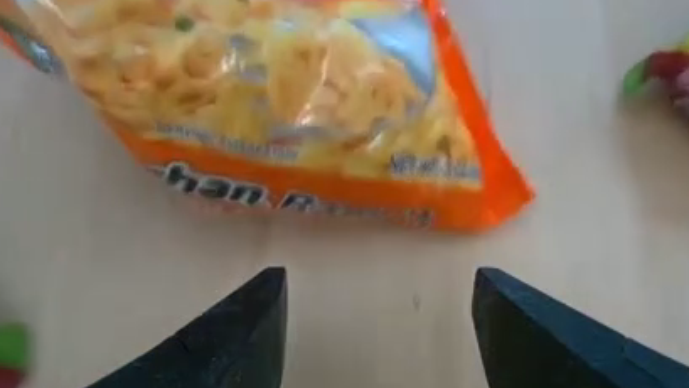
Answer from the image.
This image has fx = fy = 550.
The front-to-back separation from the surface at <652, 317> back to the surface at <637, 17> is 3.0 cm.
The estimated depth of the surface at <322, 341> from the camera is 12.9 cm.
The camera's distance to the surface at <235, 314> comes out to 8.2 cm.
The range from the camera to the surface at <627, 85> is 15.3 cm.
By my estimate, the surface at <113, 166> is 14.3 cm from the camera.
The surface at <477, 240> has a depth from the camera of 13.8 cm.
